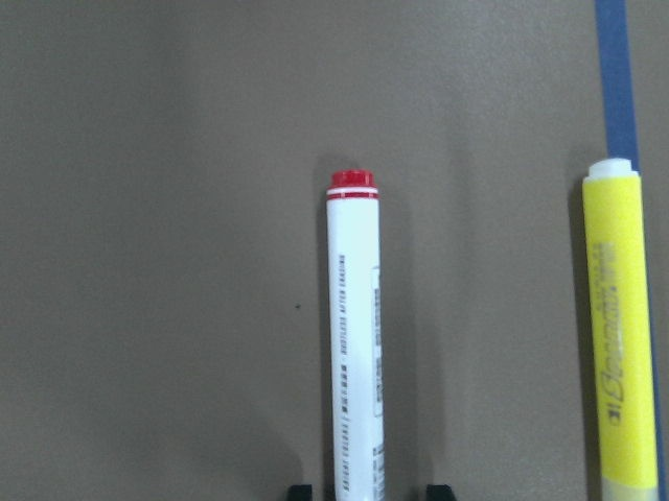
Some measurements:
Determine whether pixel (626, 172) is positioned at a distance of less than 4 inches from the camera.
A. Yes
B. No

B

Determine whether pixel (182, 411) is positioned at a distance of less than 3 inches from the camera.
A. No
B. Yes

A

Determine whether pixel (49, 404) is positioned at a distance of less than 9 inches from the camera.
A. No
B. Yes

B

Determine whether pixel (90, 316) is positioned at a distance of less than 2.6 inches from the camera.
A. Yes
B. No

B

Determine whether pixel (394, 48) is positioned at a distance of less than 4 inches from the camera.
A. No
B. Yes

A

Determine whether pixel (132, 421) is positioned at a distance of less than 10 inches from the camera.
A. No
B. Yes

B

